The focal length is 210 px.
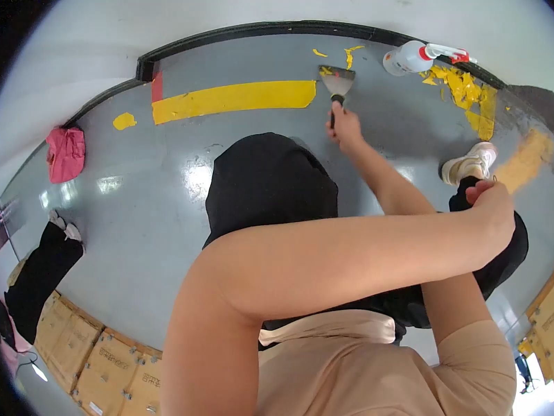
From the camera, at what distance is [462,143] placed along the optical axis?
1.493 feet

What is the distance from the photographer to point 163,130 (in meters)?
0.59

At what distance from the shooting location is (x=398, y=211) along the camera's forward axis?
0.932ft

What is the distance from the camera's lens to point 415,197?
27.1 cm

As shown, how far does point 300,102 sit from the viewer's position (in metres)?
0.51

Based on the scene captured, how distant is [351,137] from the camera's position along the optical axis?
0.37 meters

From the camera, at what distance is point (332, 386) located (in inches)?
5.42

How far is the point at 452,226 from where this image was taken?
0.10 metres

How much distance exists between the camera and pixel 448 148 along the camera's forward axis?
0.48 metres
